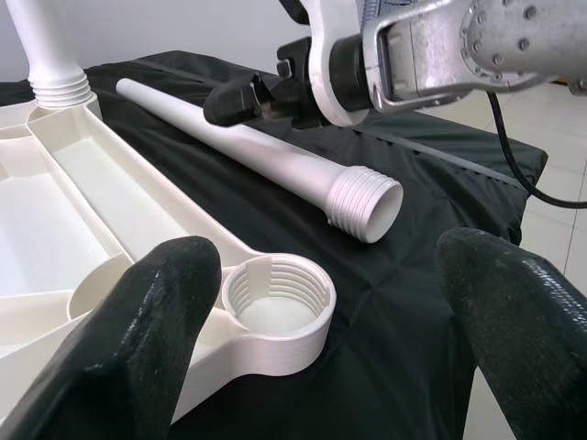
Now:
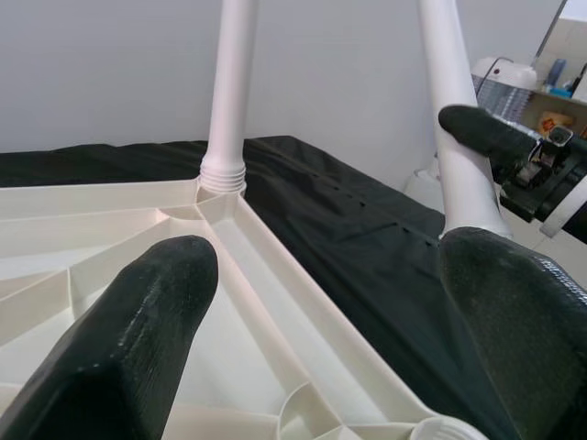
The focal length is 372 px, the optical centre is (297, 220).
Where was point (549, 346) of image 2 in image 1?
on the gripper
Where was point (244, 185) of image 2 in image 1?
[93, 97]
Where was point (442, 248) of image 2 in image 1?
on the gripper
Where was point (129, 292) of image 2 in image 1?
on the gripper
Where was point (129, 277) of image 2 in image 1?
on the gripper
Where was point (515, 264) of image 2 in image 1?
on the gripper
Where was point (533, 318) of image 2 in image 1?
on the gripper
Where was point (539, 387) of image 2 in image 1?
on the gripper
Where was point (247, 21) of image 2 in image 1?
out of view
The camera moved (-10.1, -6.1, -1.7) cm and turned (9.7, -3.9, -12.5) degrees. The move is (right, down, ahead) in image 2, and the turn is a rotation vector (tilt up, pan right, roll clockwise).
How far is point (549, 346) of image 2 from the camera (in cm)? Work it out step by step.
Match in image 1: it moves with the camera, so can't triangulate
Estimated depth ≈ 6.3 cm
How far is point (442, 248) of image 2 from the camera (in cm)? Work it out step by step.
Match in image 1: it moves with the camera, so can't triangulate
Estimated depth ≈ 10.1 cm
